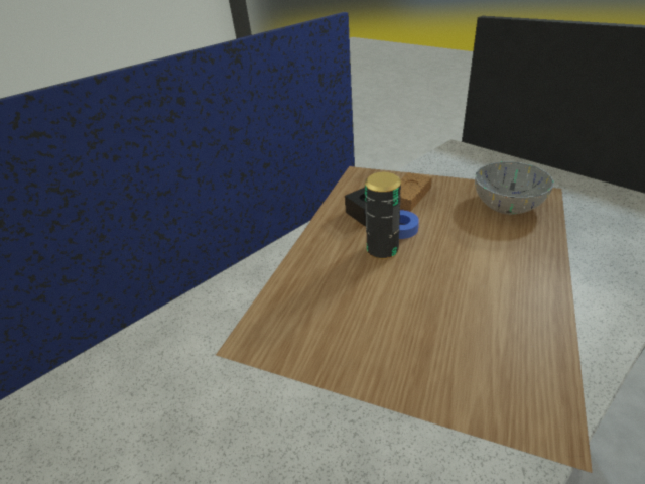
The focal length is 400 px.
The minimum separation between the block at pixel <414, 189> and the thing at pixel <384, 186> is 10.2 cm.
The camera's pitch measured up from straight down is 53°.
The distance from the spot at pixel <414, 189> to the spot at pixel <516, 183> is 19.0 cm.
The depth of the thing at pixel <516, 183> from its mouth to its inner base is 5.4 cm.
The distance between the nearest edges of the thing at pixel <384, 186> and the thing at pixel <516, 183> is 17.3 cm.
